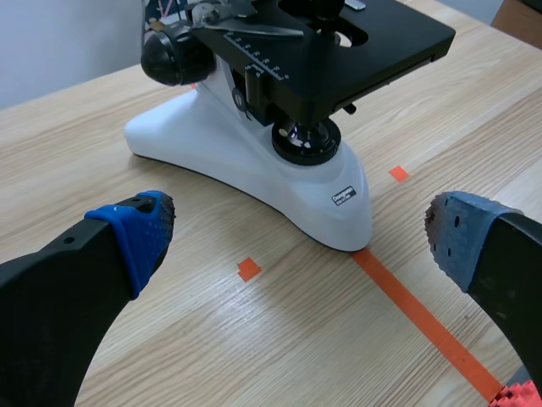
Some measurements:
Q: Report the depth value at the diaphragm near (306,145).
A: 0.297 m
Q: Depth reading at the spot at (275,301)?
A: 0.304 m
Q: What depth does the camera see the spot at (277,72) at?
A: 0.203 m
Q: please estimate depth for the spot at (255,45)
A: 0.217 m
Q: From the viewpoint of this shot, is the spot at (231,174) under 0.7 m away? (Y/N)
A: Y
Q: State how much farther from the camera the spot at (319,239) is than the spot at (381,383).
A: 0.051 m
